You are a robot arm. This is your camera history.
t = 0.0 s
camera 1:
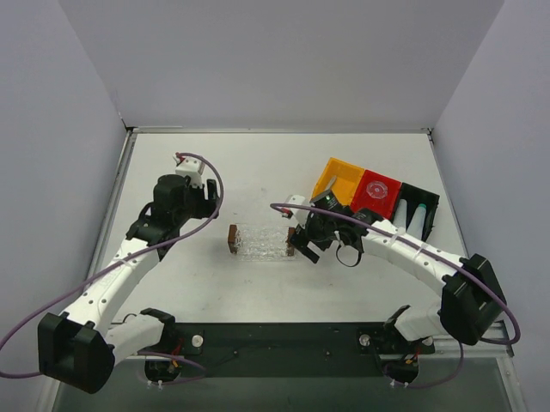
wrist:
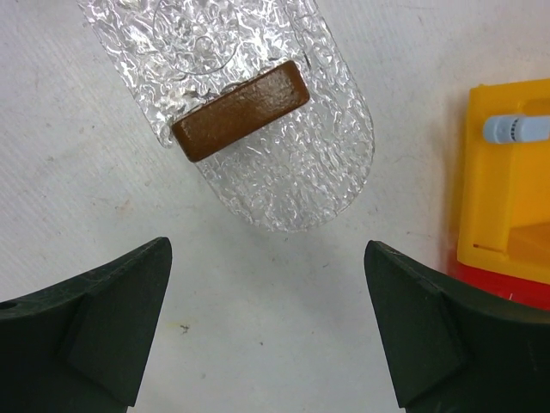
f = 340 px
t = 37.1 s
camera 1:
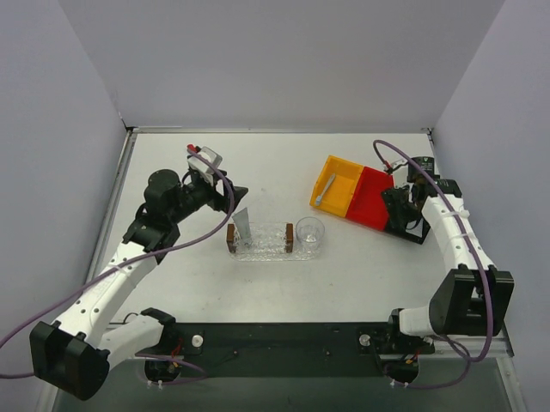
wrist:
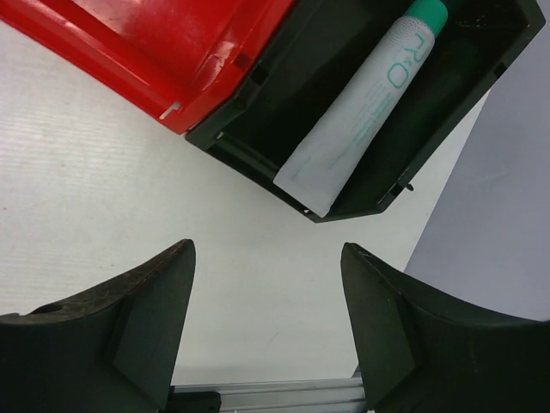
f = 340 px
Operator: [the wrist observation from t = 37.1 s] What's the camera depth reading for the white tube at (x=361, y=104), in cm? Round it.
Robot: 22cm
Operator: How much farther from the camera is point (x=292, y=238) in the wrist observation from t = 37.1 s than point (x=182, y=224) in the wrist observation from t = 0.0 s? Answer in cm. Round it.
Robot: 7cm
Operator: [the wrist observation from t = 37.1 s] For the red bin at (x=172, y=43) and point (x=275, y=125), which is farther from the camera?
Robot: point (x=275, y=125)
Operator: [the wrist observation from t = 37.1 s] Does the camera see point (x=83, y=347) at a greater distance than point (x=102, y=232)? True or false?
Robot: false
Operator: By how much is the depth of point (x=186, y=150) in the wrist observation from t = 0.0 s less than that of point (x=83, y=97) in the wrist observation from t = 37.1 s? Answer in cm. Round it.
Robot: 7cm
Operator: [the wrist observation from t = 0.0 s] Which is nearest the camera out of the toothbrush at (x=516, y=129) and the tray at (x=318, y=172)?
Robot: the toothbrush
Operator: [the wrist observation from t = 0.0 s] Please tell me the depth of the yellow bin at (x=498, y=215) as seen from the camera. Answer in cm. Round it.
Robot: 22cm
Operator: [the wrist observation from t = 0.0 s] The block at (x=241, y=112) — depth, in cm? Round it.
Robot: 14cm
